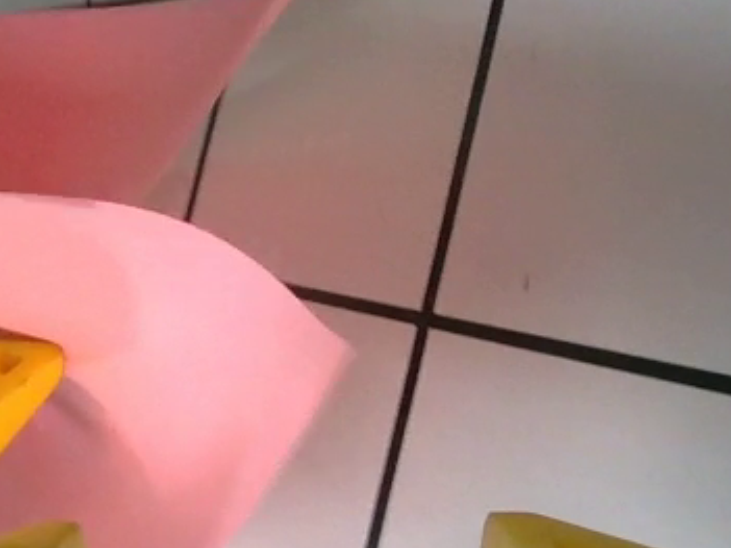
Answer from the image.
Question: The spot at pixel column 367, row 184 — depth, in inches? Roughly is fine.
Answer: 9

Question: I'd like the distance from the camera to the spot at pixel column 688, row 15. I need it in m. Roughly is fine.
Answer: 0.19

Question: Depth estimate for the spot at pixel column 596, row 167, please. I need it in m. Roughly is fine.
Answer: 0.20

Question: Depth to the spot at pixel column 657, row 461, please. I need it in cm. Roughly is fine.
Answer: 18

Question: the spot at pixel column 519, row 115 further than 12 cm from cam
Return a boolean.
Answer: True

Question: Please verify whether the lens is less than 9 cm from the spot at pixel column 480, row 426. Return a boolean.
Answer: False

